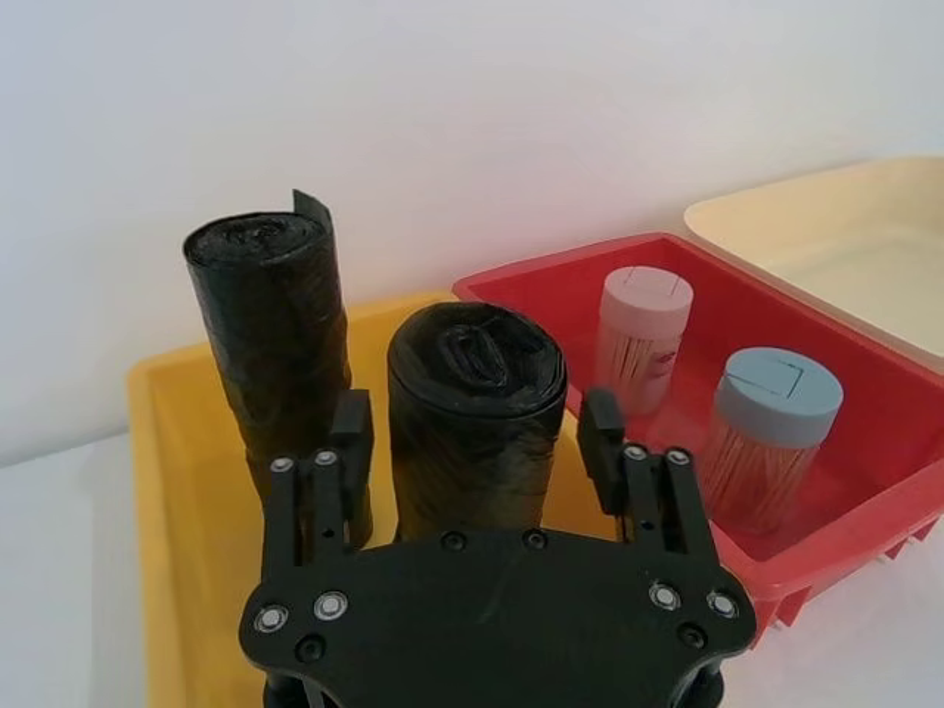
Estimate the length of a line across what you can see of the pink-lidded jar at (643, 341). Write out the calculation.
Actual size ≈ 4.9 cm
Edges: (599, 330), (677, 350)
Size in pixels = √((677 − 599)² + (350 − 330)²) = 81 px
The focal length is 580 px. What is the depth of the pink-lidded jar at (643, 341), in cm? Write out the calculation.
Distance from the camera = focal length × actual size ÷ size in pixels = 580 × 4.9 ÷ 81 = 35.1 cm
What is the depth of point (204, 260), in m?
0.188
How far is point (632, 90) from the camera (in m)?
0.413
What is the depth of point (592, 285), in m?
0.430
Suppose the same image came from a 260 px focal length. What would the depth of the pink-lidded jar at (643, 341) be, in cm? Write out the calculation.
Distance from the camera = focal length × actual size ÷ size in pixels = 260 × 4.9 ÷ 81 = 15.7 cm
